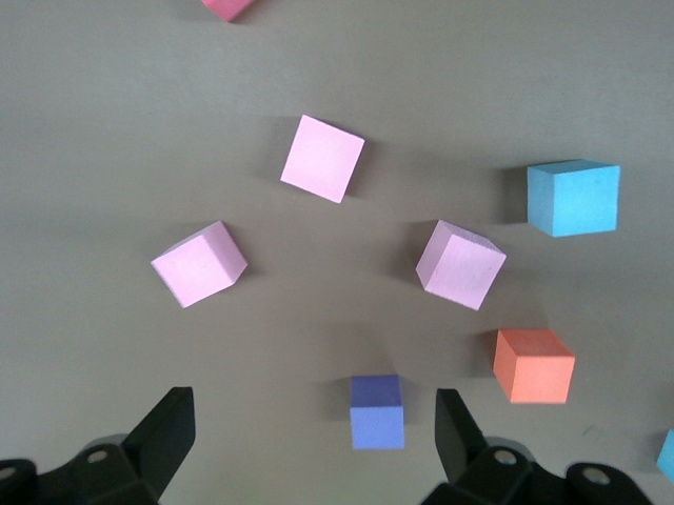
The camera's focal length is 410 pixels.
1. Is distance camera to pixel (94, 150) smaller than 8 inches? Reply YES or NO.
NO
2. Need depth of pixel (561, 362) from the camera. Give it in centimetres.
43.2 centimetres
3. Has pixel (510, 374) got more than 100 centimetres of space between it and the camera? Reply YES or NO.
NO
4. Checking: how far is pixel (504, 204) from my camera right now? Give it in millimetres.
439 millimetres
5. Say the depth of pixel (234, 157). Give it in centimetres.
42.9 centimetres
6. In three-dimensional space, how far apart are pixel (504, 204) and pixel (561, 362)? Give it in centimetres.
17.9 centimetres
